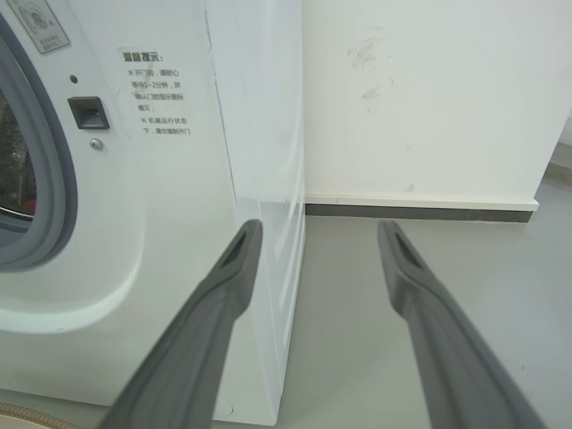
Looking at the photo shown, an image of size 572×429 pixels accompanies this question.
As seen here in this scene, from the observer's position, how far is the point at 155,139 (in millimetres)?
195

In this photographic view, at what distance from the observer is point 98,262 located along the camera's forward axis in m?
0.31

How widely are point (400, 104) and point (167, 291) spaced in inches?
27.14

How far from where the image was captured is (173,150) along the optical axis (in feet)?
0.65

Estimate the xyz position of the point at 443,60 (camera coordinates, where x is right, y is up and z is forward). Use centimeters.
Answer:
(36.8, 36.4, 65.1)

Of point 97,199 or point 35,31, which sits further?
point 97,199

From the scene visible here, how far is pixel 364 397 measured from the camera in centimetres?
48.8

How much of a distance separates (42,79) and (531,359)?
2.573ft

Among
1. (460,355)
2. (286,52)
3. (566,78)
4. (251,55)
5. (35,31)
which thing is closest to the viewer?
(460,355)

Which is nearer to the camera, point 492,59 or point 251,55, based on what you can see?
point 251,55

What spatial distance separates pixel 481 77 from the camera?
2.139ft

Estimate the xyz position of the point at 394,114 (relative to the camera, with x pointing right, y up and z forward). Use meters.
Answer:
(0.279, 0.259, 0.738)

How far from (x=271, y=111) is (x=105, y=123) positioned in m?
0.16

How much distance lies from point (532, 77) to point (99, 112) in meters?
0.87

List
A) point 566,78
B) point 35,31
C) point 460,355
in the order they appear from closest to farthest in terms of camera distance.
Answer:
point 460,355, point 35,31, point 566,78

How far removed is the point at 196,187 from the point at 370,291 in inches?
22.35

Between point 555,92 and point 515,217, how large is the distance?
365 millimetres

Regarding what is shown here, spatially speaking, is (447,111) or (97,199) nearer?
(97,199)

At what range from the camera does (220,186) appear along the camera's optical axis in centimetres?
20.9

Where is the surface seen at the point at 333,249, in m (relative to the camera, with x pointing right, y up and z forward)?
(0.131, -0.097, 0.807)

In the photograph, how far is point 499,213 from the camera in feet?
2.71

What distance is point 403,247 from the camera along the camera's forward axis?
0.09m

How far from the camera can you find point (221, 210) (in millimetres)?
222
